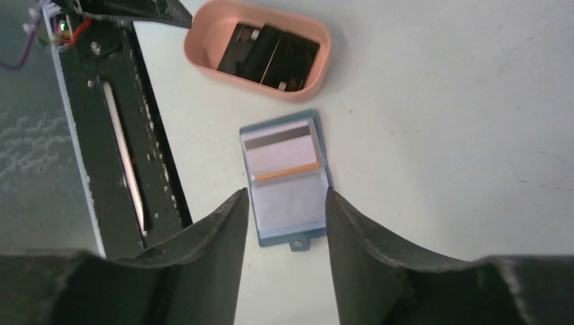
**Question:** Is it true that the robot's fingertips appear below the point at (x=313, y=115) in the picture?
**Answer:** yes

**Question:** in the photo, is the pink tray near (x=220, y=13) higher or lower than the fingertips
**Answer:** higher

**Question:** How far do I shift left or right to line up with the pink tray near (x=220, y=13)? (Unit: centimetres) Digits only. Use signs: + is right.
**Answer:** -9.4

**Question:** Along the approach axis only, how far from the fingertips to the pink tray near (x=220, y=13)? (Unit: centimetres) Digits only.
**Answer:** 33.3

